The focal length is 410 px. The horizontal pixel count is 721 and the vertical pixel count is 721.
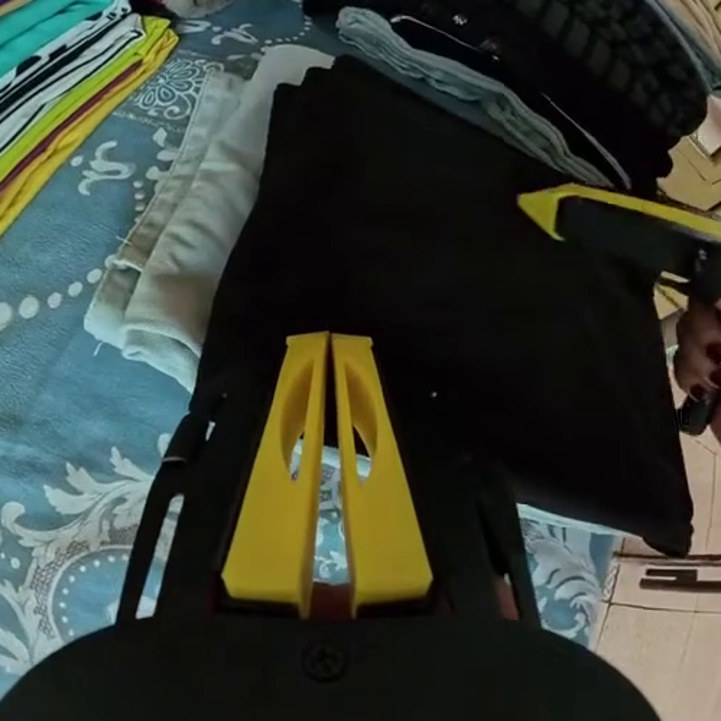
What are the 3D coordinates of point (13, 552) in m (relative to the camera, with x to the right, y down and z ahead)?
(-0.262, 0.150, 0.218)

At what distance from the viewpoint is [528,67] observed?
1.440ft

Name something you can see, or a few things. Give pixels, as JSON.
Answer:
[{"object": "black pants", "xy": [435, 285]}]

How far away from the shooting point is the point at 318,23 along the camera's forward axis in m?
0.479

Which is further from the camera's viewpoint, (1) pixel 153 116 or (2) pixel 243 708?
(1) pixel 153 116

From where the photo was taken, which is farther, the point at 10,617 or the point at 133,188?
the point at 133,188

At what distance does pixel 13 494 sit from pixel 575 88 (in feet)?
2.507

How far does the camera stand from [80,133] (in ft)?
1.050

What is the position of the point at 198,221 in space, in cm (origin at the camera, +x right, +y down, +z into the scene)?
(-11.5, -10.0, 26.7)

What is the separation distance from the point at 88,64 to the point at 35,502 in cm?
42.4

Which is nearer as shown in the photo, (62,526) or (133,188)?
(62,526)

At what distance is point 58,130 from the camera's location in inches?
11.87

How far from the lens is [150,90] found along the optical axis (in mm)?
367

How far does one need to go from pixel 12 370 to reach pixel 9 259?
0.109 meters

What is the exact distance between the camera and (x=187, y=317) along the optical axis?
0.229 metres

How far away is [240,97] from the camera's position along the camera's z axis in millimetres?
340

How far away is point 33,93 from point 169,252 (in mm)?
251

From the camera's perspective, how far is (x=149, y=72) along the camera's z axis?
367 millimetres
